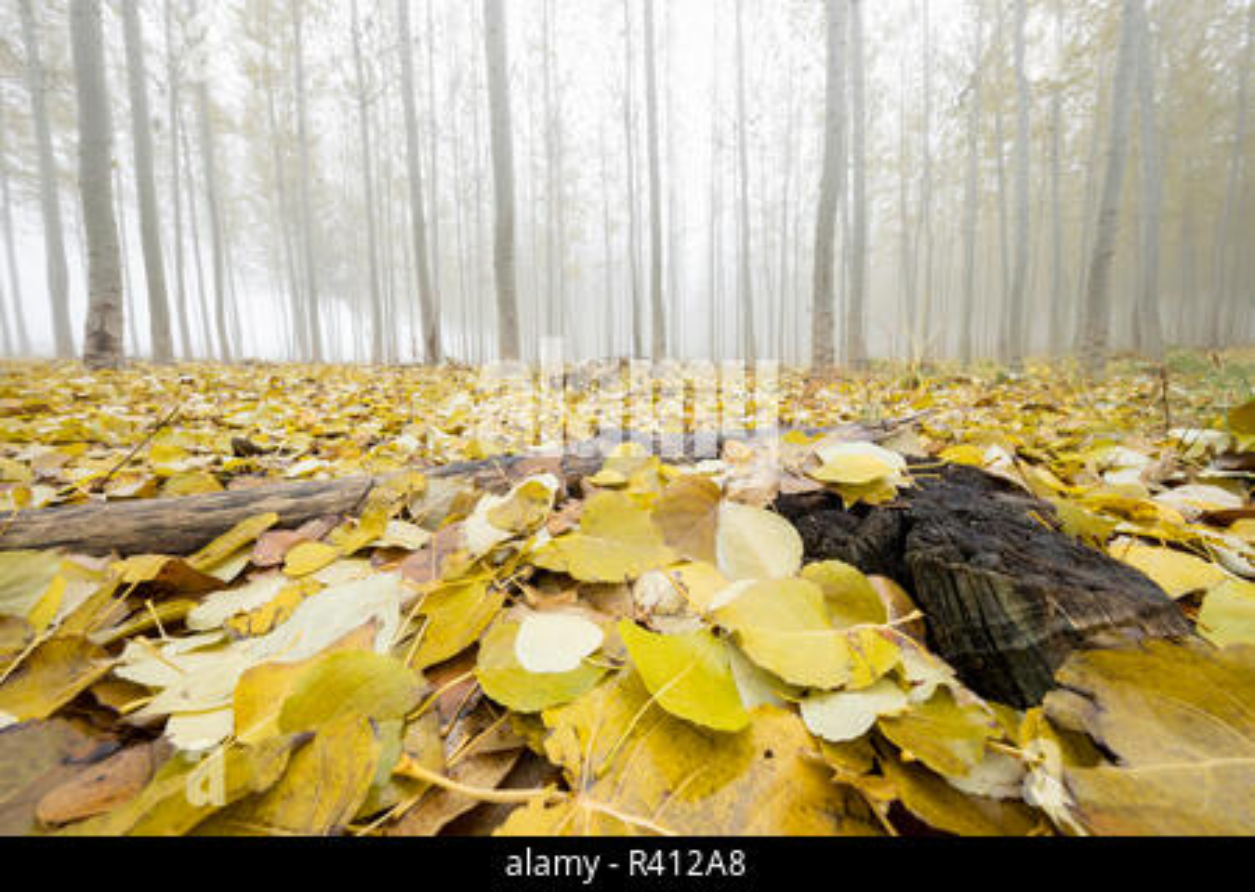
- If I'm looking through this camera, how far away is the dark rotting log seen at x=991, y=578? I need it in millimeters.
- about 359 mm
